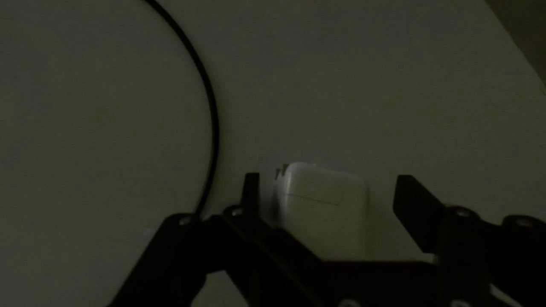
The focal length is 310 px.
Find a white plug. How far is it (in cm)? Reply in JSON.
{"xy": [321, 194], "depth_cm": 14.6}
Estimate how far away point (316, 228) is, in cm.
14.2
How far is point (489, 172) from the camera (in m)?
0.21
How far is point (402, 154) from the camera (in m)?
0.20
